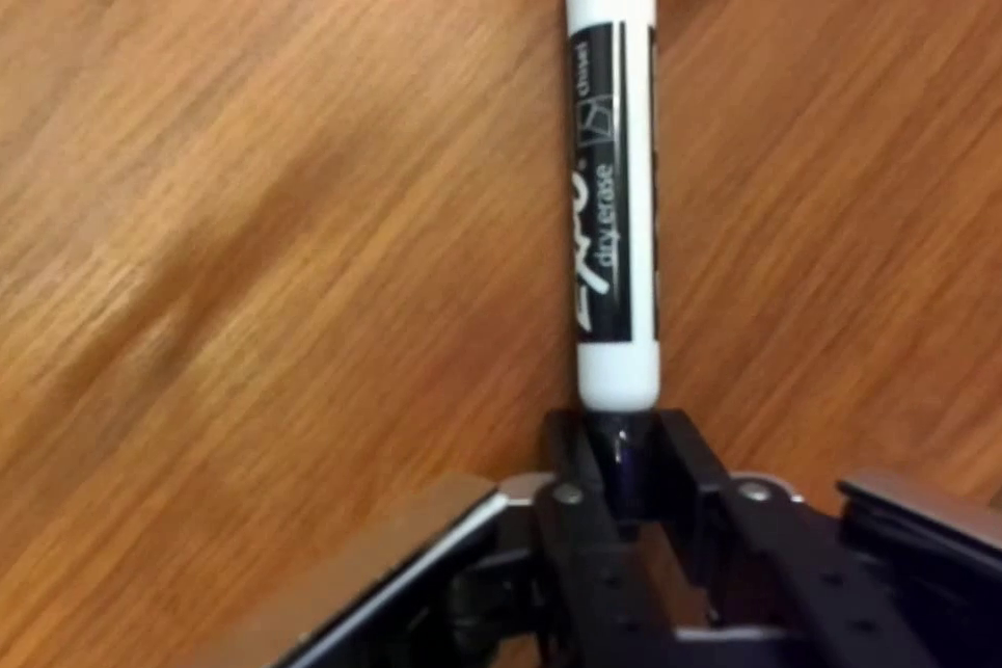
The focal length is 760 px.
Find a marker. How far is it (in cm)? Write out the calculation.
Pixel: (621, 375)
Opposite edges: (572, 206), (654, 205)
Apparent span = √((654 − 572)² + (206 − 205)²) = 82 px
True span ≈ 1.6 cm
Depth = focal length × true span ÷ apparent span = 760 × 1.6 ÷ 82 = 14.8 cm
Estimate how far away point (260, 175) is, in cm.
15.9
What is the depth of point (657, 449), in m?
0.157
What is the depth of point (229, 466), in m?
0.164
